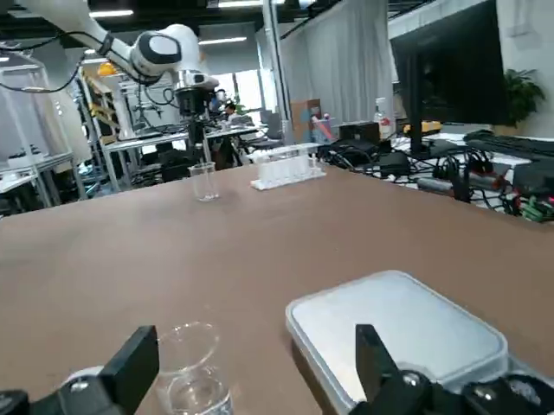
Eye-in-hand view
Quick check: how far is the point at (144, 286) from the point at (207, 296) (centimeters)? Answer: 12.0
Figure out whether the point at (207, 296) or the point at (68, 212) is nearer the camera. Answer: point at (207, 296)
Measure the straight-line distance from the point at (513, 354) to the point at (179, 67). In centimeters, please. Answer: 92.4
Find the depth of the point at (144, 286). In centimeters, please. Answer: 51.0
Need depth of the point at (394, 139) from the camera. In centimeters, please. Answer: 142.0
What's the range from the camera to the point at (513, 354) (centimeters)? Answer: 28.9
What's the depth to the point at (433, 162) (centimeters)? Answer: 103.0
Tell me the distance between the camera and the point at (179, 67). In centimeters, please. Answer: 90.1
